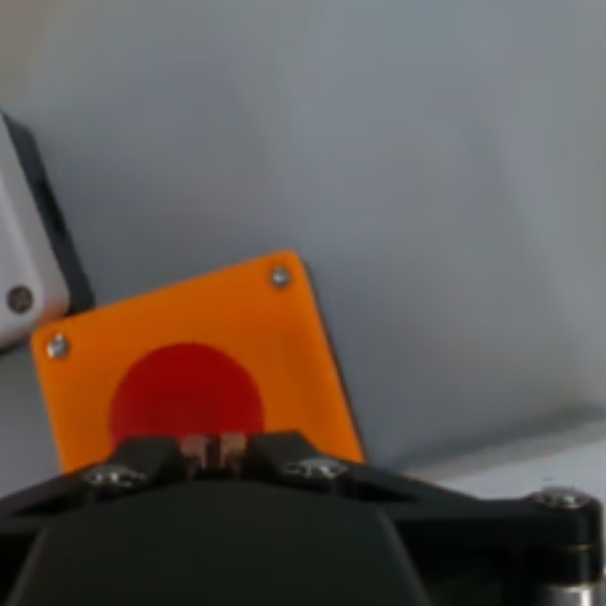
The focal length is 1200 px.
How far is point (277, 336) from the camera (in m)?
0.323
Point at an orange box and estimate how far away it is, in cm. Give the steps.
Location: (198, 357)
Endpoints: (55, 429), (332, 353)
Span in pixels = √((332 − 55)² + (429 − 353)²) = 287 px
True span ≈ 7.8 cm
Depth = focal length × true span / span in pixels = 1200 × 7.8 / 287 = 32.6 cm
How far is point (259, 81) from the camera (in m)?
0.401
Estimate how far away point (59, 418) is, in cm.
32.7
